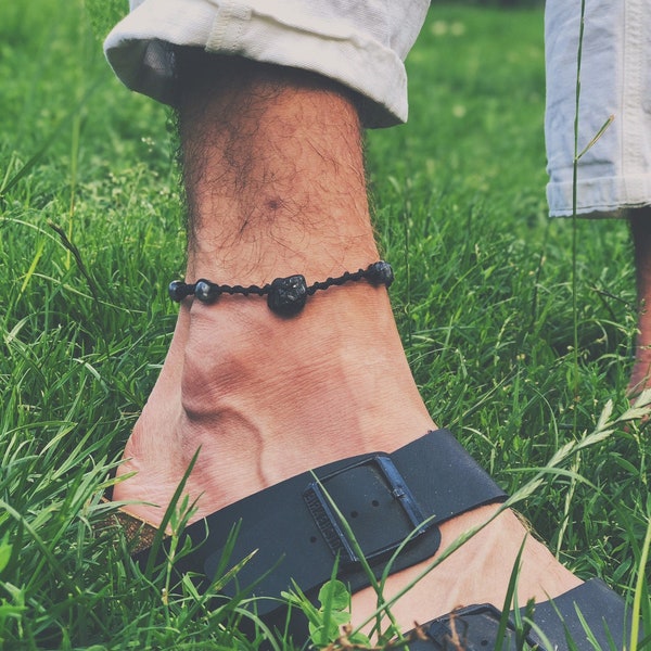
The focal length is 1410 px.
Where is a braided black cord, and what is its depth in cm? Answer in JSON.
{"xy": [279, 289], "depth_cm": 51.6}
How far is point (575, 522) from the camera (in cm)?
54.7
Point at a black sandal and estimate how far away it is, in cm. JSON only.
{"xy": [379, 534], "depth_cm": 48.4}
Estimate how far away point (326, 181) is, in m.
0.523
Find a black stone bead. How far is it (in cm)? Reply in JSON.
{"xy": [288, 295], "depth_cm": 51.5}
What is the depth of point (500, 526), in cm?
49.9
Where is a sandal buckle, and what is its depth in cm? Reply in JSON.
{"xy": [365, 509], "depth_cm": 48.8}
